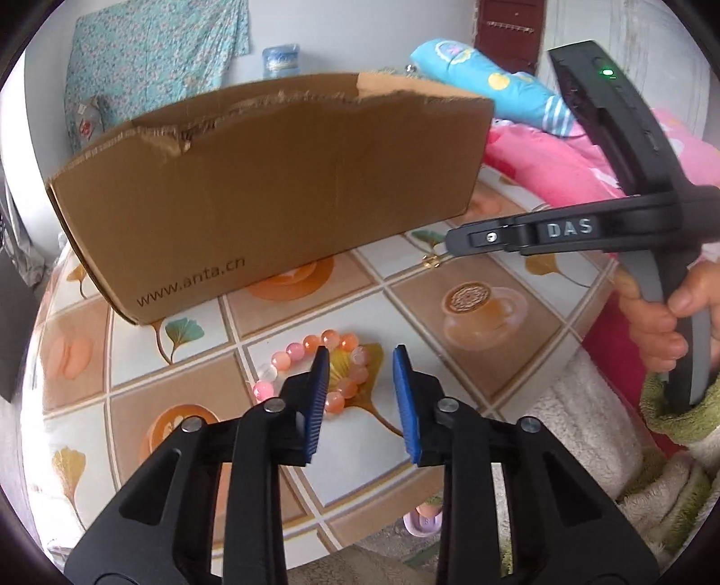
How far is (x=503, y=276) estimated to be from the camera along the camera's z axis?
189 mm

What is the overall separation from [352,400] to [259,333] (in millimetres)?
64

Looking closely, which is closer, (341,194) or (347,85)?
(341,194)

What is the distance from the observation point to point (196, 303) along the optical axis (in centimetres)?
15.5

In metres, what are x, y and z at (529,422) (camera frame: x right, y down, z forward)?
(0.049, 0.040, 0.063)

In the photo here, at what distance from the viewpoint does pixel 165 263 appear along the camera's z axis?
125mm

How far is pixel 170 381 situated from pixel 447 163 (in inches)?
9.17

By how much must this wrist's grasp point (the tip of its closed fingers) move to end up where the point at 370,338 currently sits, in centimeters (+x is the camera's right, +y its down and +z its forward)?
(0.5, -0.6, 1.8)

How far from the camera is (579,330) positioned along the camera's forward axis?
6.06 inches

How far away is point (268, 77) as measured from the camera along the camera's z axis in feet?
4.483

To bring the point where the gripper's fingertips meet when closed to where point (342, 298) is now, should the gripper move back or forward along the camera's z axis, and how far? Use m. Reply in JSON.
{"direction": "forward", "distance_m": 0.037}

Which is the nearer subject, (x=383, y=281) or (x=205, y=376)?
(x=205, y=376)

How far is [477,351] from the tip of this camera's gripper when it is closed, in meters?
0.067

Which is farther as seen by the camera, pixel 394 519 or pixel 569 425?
pixel 569 425

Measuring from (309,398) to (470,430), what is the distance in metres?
0.050

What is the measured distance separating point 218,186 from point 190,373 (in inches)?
3.93

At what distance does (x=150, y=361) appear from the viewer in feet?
0.409

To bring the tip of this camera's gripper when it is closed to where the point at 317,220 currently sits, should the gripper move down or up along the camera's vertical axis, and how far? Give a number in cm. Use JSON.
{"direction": "up", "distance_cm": 7.5}

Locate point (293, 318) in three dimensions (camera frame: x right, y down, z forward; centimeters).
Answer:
(-3.9, 1.9, 15.5)

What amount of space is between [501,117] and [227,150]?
736mm

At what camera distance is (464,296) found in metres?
0.173

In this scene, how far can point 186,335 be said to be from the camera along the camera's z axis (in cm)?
14.1

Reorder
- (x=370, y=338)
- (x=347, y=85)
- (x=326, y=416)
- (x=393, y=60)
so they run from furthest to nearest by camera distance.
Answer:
1. (x=393, y=60)
2. (x=347, y=85)
3. (x=370, y=338)
4. (x=326, y=416)

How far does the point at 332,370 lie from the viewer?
5.25 inches

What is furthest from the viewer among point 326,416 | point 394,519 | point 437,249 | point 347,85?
point 347,85

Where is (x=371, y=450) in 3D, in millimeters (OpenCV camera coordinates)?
(4, 72, 106)

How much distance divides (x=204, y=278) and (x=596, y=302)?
0.963ft
